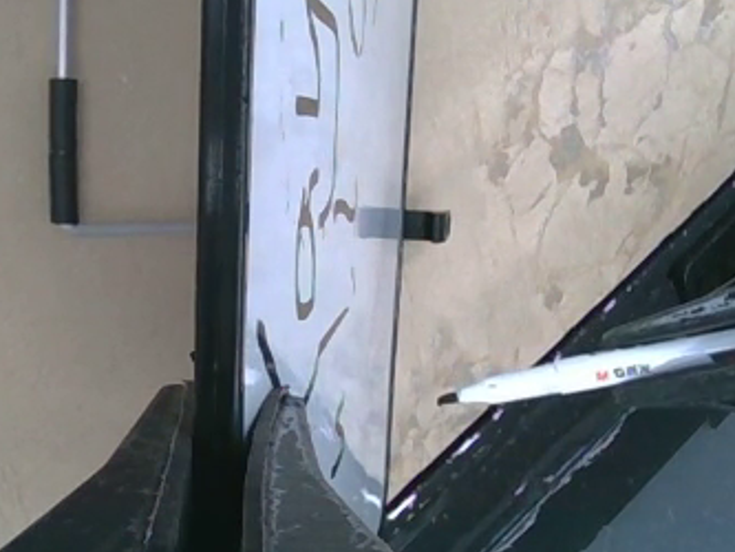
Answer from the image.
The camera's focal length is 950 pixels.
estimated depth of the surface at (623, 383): 29 cm
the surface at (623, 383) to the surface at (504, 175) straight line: 20 cm
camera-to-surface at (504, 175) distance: 47 cm
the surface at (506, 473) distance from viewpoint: 50 cm
